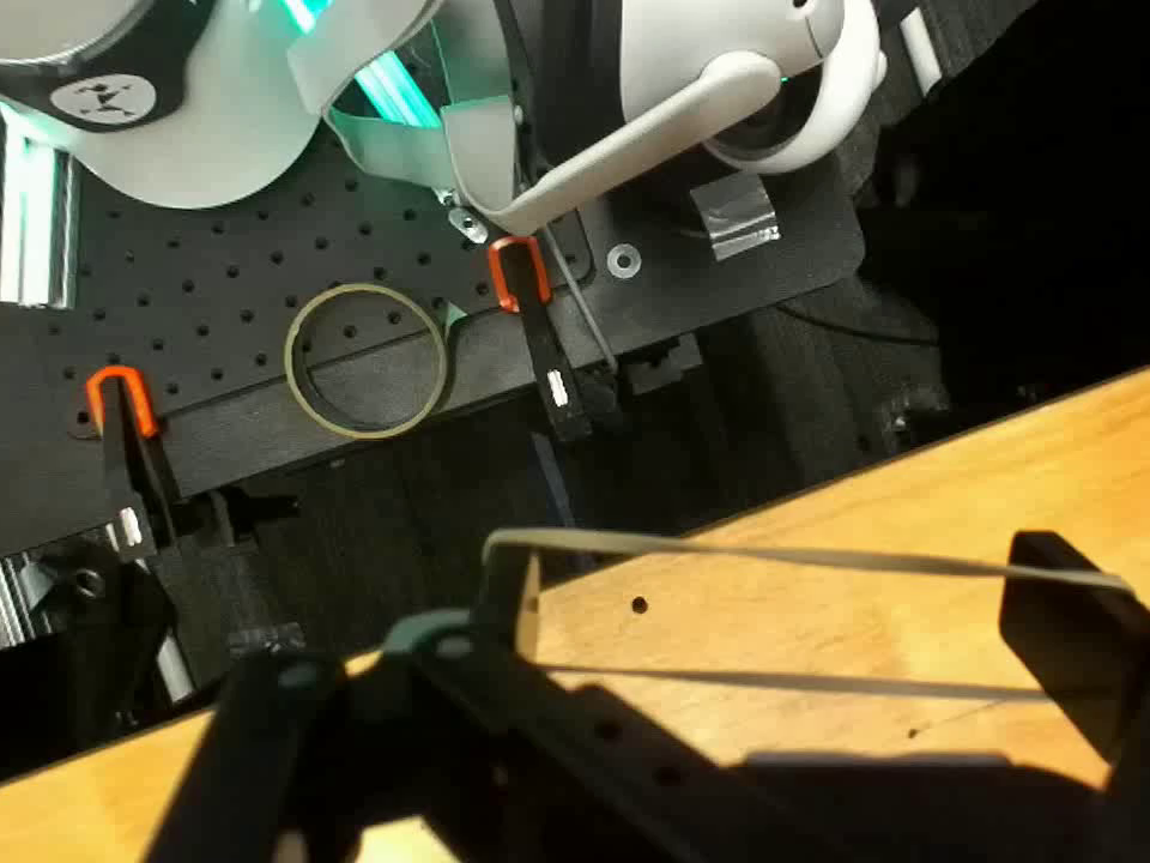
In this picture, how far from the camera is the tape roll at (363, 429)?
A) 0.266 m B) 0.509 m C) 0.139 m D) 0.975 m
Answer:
B
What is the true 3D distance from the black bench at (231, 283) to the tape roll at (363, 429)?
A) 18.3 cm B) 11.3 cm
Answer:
B
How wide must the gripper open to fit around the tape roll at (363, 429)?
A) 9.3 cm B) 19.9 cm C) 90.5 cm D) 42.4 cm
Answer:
A
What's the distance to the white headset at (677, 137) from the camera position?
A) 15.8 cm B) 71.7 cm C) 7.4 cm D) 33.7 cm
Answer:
D
